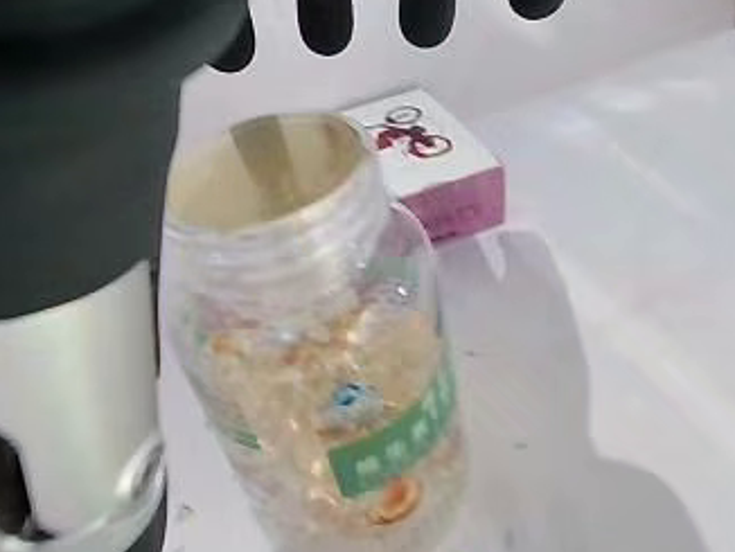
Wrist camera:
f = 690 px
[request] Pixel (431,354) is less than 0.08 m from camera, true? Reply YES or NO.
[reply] NO
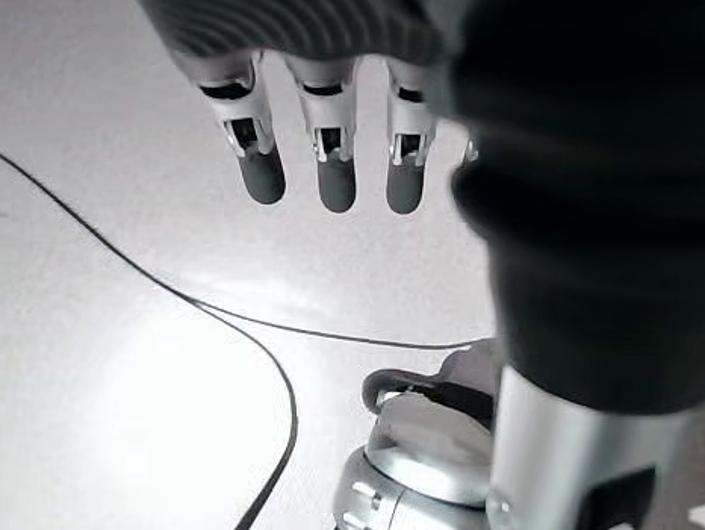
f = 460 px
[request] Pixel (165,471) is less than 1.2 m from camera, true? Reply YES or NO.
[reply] YES
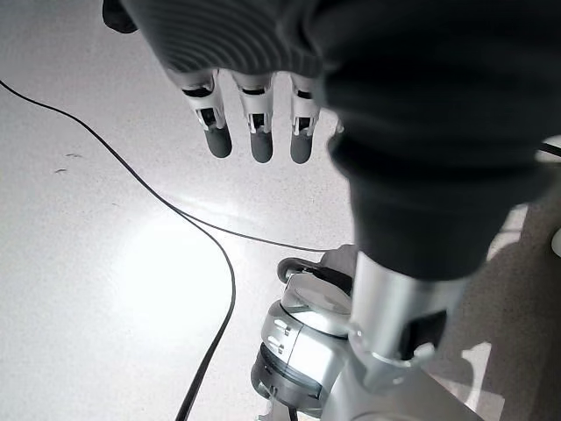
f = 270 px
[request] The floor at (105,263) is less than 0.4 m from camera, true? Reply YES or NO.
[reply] NO
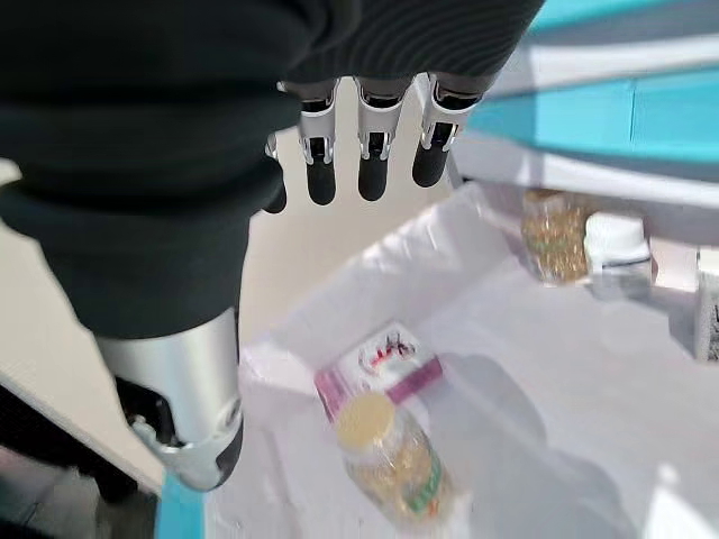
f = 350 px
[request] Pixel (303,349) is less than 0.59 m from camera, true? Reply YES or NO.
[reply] YES
